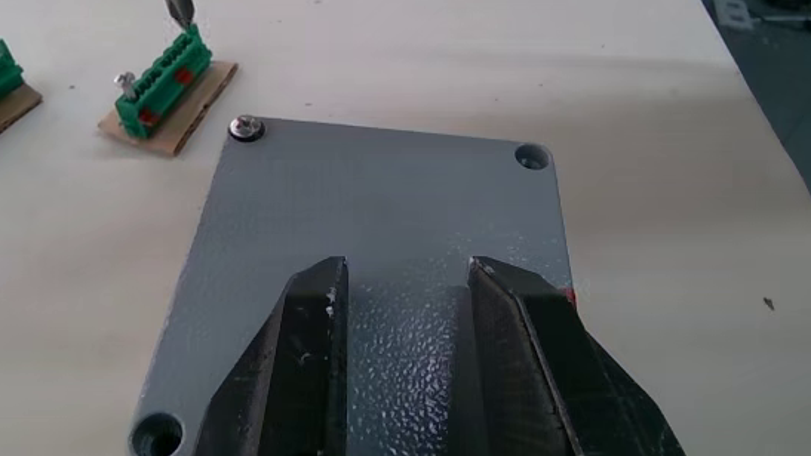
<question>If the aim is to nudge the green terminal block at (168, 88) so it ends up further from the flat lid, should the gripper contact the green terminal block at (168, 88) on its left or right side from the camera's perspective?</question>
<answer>Right</answer>
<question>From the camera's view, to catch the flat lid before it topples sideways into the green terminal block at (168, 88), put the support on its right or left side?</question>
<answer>Left</answer>
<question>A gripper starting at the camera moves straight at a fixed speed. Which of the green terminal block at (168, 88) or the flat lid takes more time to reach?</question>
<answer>The green terminal block</answer>
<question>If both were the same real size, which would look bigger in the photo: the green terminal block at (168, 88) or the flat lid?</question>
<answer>The flat lid</answer>
